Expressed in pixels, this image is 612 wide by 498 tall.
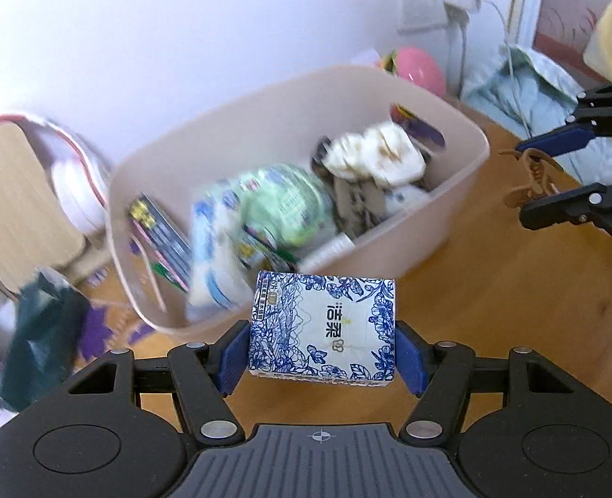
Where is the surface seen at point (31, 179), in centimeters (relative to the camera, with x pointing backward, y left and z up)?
(-27.6, 28.7, 7.2)

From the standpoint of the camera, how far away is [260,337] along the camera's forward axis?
0.13m

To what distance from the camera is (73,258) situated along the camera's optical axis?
34.5 cm

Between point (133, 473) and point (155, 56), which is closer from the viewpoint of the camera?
point (133, 473)

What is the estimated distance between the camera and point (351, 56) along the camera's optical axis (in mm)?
472

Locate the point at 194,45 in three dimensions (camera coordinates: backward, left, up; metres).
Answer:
(-0.340, 0.131, 0.233)

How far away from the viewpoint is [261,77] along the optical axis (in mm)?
421

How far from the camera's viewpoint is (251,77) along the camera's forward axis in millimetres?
412

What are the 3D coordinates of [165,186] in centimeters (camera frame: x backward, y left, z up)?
(-32.4, 14.0, 6.2)

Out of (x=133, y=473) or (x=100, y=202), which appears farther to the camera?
(x=100, y=202)

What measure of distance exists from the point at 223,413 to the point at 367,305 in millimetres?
82

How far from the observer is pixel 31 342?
0.814 feet

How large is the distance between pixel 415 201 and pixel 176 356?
0.874ft

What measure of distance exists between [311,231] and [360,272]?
0.210ft

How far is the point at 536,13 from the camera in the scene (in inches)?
21.78

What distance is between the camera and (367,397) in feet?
0.86

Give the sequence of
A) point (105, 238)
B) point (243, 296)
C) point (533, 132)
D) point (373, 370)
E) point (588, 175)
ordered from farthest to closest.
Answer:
point (533, 132), point (588, 175), point (105, 238), point (243, 296), point (373, 370)

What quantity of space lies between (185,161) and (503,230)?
13.57 inches

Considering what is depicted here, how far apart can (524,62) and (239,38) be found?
527 mm

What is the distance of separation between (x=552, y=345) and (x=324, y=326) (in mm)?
268

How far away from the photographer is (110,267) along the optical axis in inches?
14.26

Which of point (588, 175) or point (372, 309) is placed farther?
point (588, 175)

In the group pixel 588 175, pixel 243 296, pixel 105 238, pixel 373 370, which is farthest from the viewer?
pixel 588 175
